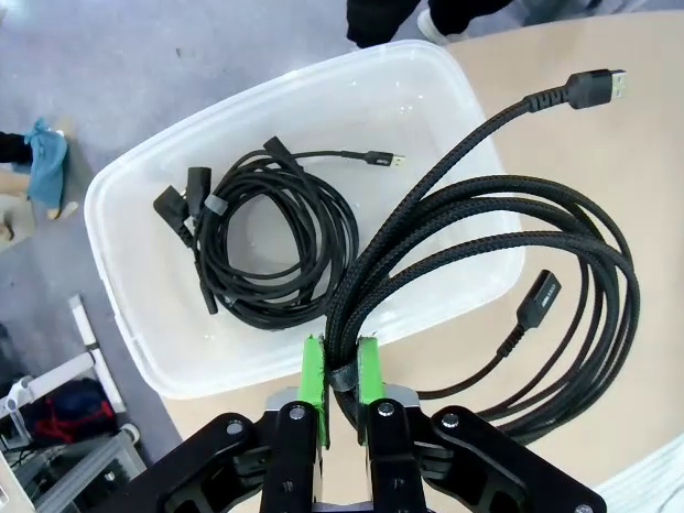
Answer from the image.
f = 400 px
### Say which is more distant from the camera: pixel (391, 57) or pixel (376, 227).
Pixel (376, 227).

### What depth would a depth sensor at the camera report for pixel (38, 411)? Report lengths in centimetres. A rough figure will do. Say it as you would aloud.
One hundred twenty-nine centimetres.

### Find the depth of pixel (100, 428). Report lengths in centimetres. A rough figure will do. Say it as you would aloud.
One hundred thirty centimetres.

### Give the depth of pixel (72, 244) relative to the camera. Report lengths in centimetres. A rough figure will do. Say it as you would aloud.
One hundred thirty-five centimetres.

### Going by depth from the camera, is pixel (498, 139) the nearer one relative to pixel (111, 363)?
Yes.

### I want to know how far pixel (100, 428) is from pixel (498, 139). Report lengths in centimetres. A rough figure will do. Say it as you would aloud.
One hundred sixty-eight centimetres.

